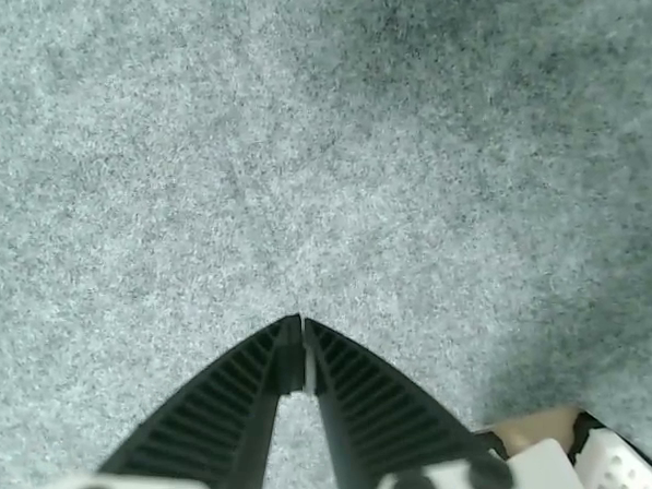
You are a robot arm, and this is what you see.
Could you tell me how far apart point [350, 420] and point [334, 90] really are? 5.7 in
Checking: how far is point [222, 255] from my camera right now? 8.9 in
Find the distance between point [303, 456] and the camera. 10.1 in
